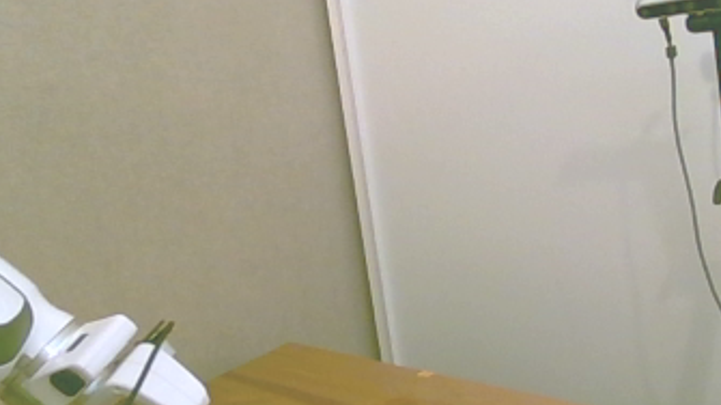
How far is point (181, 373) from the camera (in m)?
0.684
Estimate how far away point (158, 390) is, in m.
0.663
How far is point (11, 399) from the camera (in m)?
0.683
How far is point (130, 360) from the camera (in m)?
0.670
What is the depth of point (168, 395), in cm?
66.7
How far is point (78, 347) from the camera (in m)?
0.677
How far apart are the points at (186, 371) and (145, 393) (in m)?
0.040
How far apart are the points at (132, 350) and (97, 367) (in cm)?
3.4
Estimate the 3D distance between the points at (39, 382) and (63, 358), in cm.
2.5
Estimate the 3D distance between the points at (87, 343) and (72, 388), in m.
0.037
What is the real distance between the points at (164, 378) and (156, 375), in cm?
0.7
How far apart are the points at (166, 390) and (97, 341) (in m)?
0.067
